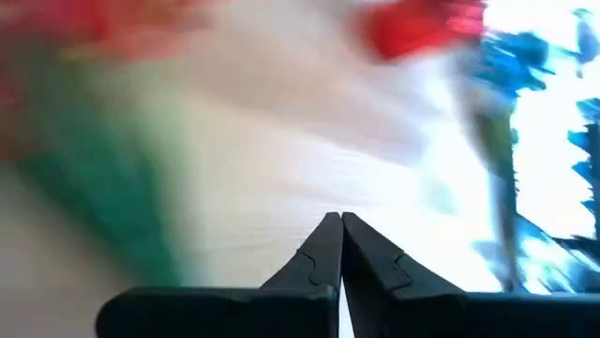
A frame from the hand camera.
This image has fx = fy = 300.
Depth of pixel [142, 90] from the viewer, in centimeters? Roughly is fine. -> 15 centimeters
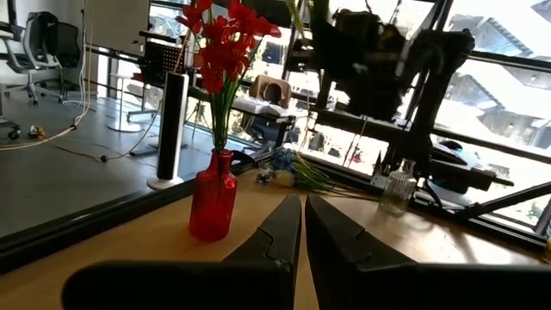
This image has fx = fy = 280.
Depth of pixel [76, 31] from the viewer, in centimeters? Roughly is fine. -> 413 centimeters
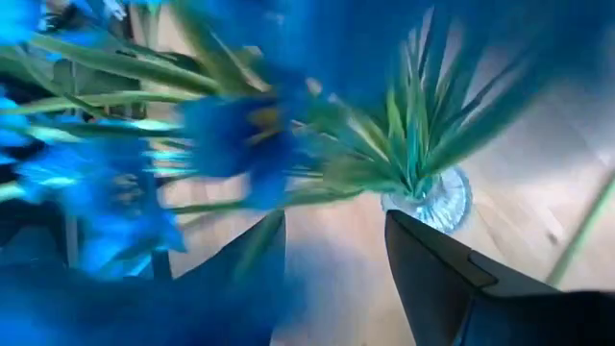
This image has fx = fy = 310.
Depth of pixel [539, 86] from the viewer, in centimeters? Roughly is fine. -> 26 centimeters
